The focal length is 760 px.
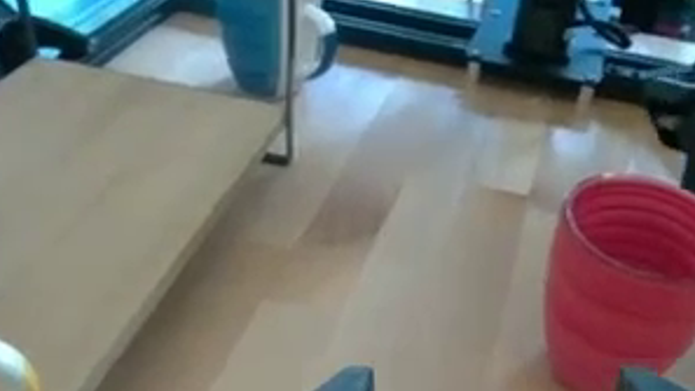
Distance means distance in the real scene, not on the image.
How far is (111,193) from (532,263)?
27.0 centimetres

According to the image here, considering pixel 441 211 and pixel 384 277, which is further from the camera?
pixel 441 211

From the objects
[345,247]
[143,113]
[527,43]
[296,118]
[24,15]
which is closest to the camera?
[345,247]

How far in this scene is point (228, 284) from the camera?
0.473 m

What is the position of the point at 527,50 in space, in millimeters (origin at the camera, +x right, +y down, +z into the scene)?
(169, -135, 708)

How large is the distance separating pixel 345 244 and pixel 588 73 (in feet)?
1.065

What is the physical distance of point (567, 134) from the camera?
651 millimetres

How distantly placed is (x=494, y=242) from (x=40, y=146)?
30.2cm

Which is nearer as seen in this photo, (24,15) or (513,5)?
(24,15)

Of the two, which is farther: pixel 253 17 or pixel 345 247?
pixel 253 17

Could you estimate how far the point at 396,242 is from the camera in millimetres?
514

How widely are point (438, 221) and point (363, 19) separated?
1.017 feet

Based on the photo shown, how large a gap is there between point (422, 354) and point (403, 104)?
300 millimetres

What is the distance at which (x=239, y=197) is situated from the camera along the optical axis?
1.791 ft

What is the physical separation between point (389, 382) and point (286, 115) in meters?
0.233

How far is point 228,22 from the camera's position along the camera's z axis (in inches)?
25.05

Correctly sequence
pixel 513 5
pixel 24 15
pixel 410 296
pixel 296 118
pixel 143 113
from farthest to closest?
1. pixel 513 5
2. pixel 296 118
3. pixel 24 15
4. pixel 143 113
5. pixel 410 296

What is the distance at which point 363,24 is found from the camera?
0.765m

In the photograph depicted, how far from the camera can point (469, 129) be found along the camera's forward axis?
64.4 cm

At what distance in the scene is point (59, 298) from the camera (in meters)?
0.390

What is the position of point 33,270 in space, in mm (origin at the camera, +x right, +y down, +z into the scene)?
(-161, 40, 407)

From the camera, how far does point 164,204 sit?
46.1 centimetres

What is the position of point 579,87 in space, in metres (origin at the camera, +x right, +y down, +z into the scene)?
(0.216, -0.099, 0.695)
